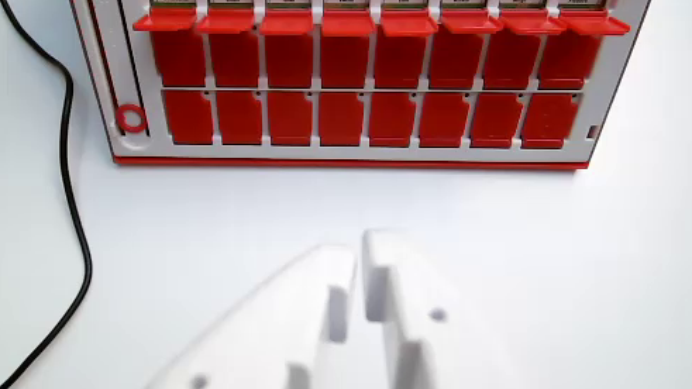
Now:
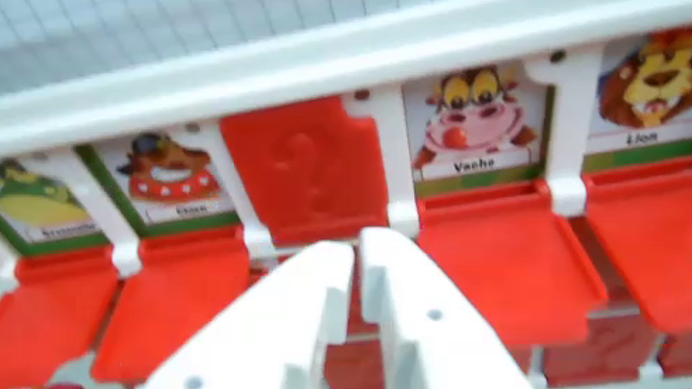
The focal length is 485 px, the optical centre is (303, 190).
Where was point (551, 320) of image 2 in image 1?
[361, 29]
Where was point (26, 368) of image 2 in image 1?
[167, 24]
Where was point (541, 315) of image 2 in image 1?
[358, 29]
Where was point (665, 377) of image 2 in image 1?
[425, 147]
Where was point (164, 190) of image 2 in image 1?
out of view
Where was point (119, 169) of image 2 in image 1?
out of view
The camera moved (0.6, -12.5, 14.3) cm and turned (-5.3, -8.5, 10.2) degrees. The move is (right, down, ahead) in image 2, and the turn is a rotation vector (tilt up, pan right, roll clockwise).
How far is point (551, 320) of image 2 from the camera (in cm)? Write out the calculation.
Same point in image 1: (361, 29)
Lens distortion: small
Without the rotation = (361, 29) rotated by (5.3, 8.5, -10.2) degrees = (403, -42)
Parallax in y = -42 - 320 = -362 px
Pixels from centre = -42 - 190 = -232 px
Depth = (focal length · move down - pixels from centre · move ahead) / parallax = (485 · (-12.5) - (-232) · 14.3) / (-362) = (-6062.5 - (-3317.6)) / (-362) = -2744.9 / (-362) = 7.6 cm
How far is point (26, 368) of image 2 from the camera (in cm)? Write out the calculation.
Same point in image 1: (167, 24)
Lens distortion: small
Without the rotation = (167, 24) rotated by (5.3, 8.5, -10.2) degrees = (208, 0)
Parallax in y = 0 - 368 = -368 px
Pixels from centre = 0 - 190 = -190 px
Depth = (focal length · move down - pixels from centre · move ahead) / parallax = (485 · (-12.5) - (-190) · 14.3) / (-368) = (-6062.5 - (-2717)) / (-368) = -3345.5 / (-368) = 9.1 cm
